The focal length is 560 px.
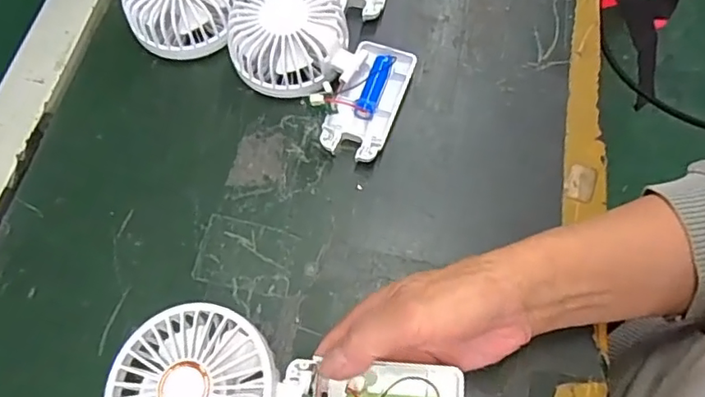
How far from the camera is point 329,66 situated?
396mm

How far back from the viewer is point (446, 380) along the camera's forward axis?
0.306 meters

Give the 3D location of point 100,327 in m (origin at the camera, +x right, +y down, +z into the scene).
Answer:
(-0.154, 0.079, 0.349)

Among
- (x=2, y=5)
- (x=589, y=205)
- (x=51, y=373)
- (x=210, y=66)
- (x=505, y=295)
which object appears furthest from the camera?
(x=2, y=5)

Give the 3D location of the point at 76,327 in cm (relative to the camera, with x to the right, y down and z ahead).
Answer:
(-17.0, 7.9, 35.0)

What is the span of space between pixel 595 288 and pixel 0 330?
1.147 ft

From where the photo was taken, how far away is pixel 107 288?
14.16 inches

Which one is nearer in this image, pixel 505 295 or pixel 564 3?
pixel 505 295

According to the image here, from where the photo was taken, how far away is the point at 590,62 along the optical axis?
1.370ft

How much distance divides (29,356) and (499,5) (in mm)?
412

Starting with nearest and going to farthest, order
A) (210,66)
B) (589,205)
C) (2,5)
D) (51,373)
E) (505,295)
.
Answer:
(505,295) < (51,373) < (589,205) < (210,66) < (2,5)

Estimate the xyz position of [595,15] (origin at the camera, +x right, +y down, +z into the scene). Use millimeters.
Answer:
(192, -145, 438)

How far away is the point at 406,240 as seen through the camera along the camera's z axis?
0.372 meters

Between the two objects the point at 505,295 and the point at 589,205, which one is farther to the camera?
the point at 589,205

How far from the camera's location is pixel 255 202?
0.384 meters

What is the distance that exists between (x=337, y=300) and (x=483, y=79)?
0.198 metres

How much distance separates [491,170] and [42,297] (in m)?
0.306

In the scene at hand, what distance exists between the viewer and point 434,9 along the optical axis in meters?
0.444

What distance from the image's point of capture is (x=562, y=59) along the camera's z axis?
42.1cm

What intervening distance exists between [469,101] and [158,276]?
0.813ft

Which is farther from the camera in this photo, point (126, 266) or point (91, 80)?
point (91, 80)

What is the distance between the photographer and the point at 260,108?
1.351ft

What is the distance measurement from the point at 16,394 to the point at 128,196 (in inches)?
5.24
